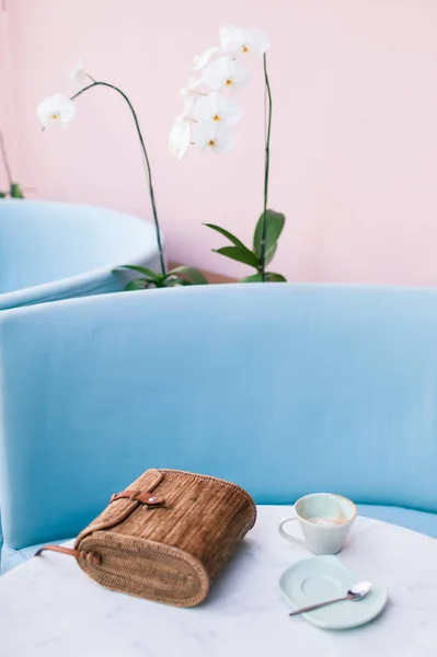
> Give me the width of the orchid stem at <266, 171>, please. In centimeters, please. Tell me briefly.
Edge to edge, the orchid stem at <266, 171> spans 0.6 centimeters.
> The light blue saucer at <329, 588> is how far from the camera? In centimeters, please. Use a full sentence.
Along the camera's viewing axis, the light blue saucer at <329, 588> is 143.0 centimeters out.
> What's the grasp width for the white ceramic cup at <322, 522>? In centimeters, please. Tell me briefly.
The white ceramic cup at <322, 522> measures 8.6 centimeters across.
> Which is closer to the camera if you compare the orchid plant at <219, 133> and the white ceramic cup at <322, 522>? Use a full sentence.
Of the white ceramic cup at <322, 522> and the orchid plant at <219, 133>, the one nearer the lens is the white ceramic cup.
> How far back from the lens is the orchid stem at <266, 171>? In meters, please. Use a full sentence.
The orchid stem at <266, 171> lies at roughly 2.216 meters from the camera.
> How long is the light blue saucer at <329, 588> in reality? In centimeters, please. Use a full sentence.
Physically, the light blue saucer at <329, 588> is about 13.3 centimeters in length.
